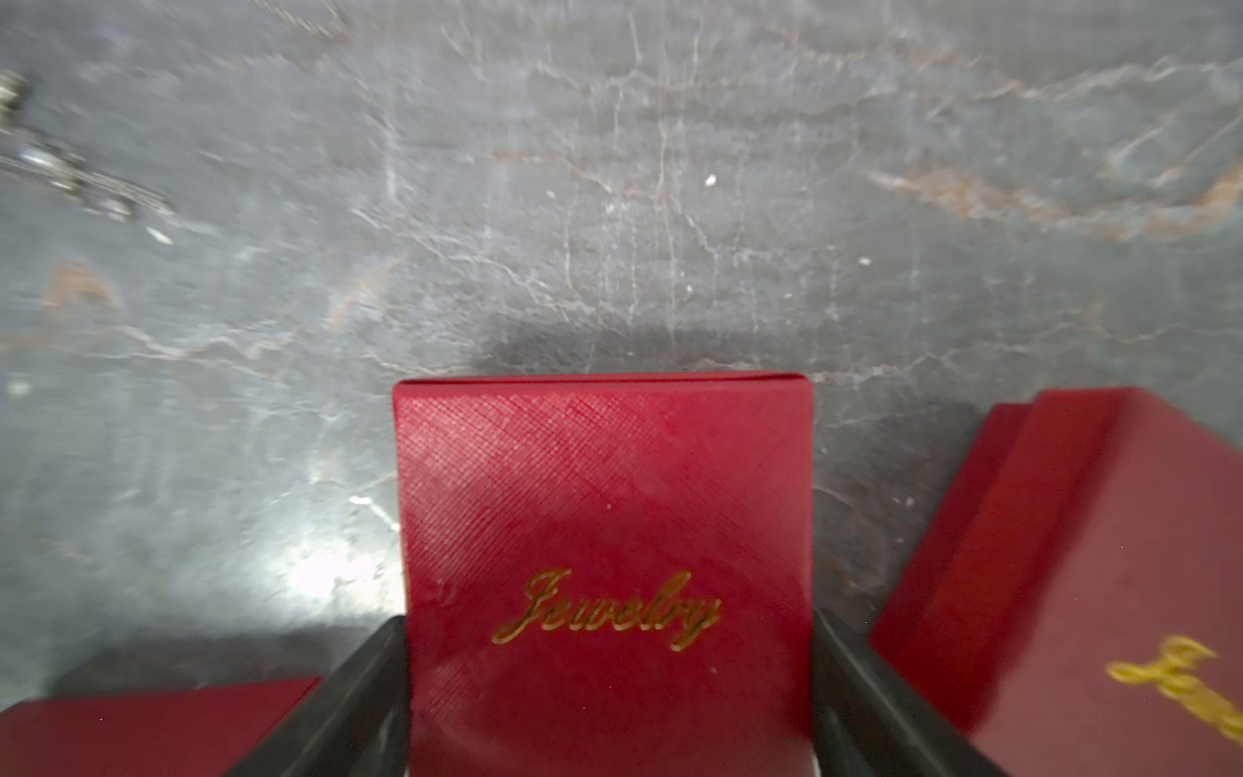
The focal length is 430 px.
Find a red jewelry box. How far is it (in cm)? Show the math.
Pixel: (606, 503)
Endpoints: (406, 576), (810, 574)
Size in pixels = √((810 - 406)² + (576 - 574)²) = 404 px
Real size ≈ 7.9 cm
Depth = focal length × real size / size in pixels = 430 × 7.9 / 404 = 8.4 cm
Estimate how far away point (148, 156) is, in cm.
11.8
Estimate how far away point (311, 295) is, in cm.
11.7
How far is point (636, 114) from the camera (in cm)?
11.8
